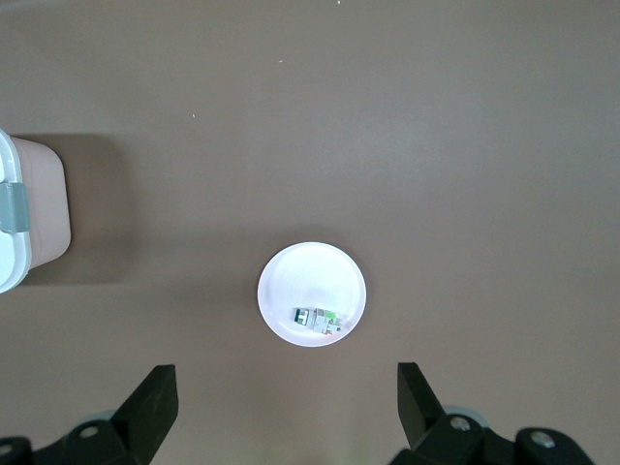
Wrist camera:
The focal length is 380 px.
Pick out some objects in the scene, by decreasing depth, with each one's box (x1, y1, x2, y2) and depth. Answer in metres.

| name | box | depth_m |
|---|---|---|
| white round plate | [258, 242, 366, 347] | 0.646 |
| small green gray connector | [294, 308, 309, 326] | 0.641 |
| white plastic container | [0, 130, 71, 294] | 0.537 |
| small green gray connector | [0, 182, 30, 234] | 0.486 |

